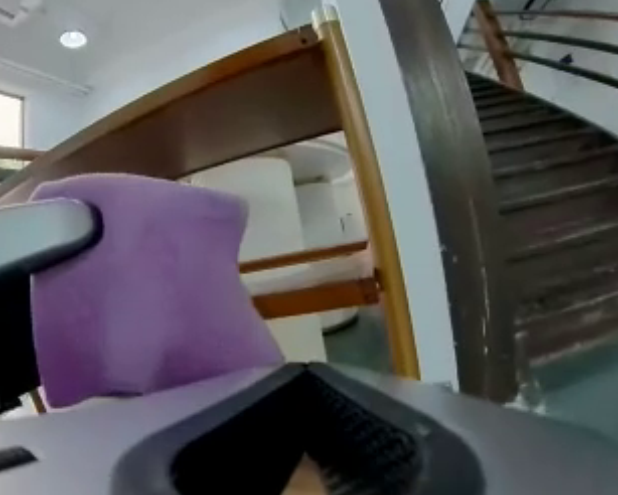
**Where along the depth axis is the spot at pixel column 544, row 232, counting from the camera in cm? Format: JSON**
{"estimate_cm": 101.8}

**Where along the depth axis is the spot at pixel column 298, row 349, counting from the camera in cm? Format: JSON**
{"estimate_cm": 76.5}

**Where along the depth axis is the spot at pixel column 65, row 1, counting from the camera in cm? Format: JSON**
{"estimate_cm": 337.5}

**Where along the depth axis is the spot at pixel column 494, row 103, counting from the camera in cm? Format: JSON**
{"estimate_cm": 194.3}

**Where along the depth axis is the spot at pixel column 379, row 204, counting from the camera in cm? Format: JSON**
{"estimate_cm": 24.1}

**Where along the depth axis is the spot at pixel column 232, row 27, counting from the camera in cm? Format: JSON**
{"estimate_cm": 448.5}

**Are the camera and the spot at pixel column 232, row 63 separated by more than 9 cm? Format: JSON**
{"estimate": true}

